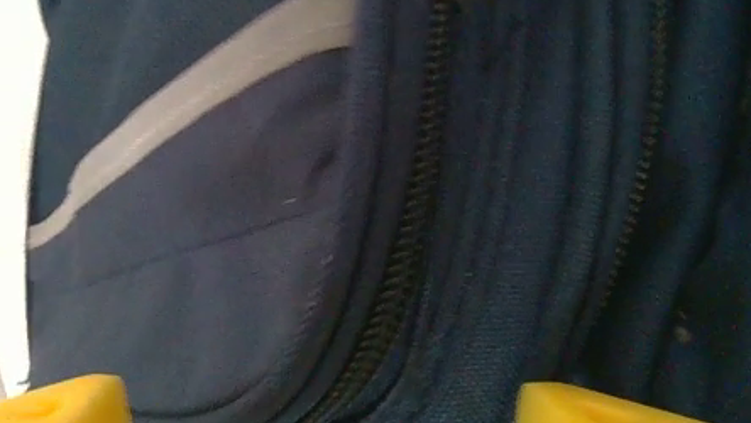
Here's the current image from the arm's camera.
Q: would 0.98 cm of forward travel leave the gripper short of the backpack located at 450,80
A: Yes
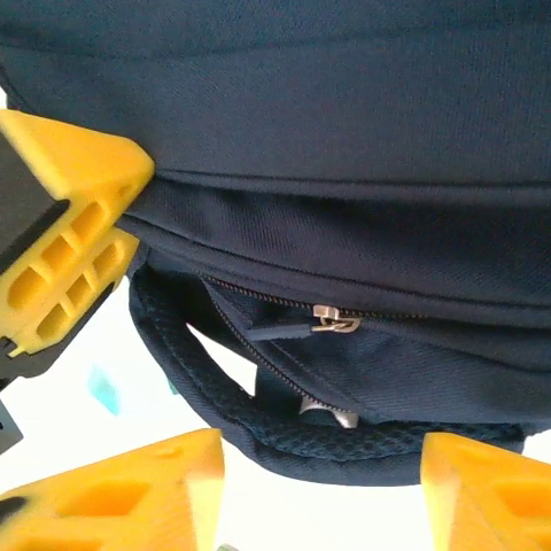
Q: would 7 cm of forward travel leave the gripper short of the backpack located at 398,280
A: No
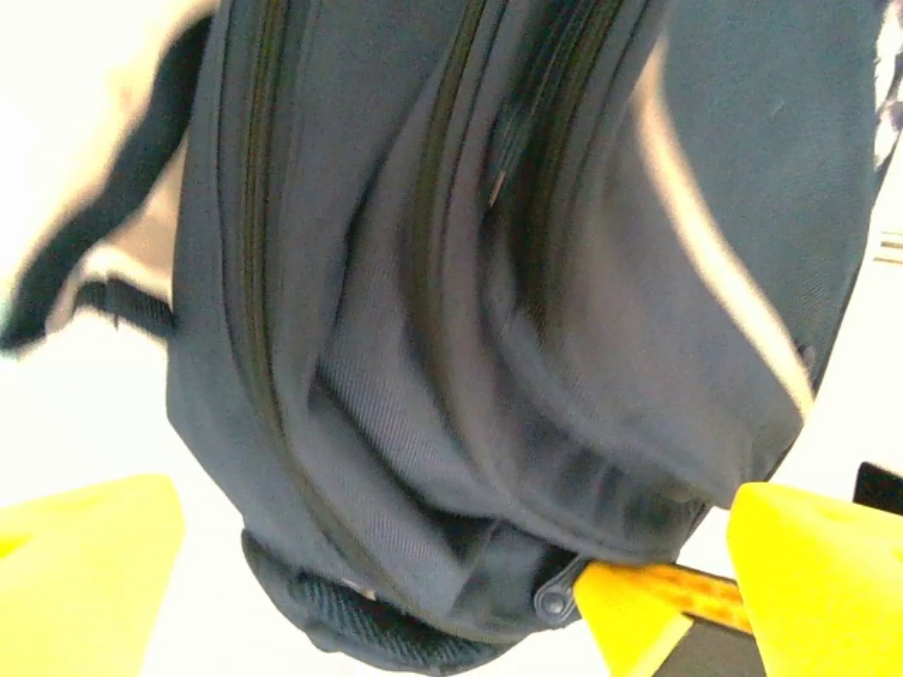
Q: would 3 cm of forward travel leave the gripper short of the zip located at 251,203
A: Yes
